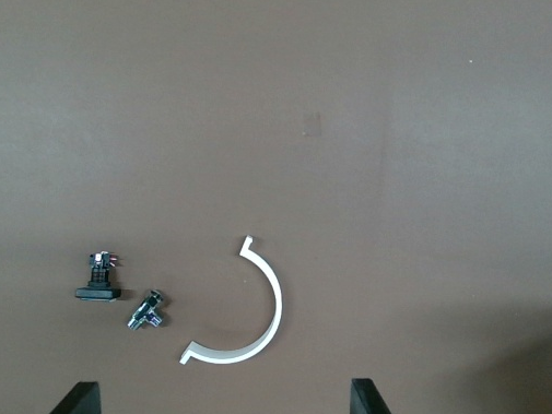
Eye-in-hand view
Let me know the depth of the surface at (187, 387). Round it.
58 cm
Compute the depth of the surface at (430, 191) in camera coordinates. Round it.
56 cm
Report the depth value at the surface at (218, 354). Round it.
56 cm
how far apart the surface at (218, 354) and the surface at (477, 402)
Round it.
36 cm
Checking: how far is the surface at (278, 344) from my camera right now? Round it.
57 cm
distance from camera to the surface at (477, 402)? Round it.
58 cm
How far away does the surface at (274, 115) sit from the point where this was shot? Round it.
55 cm
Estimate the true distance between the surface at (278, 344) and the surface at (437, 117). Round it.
36 cm
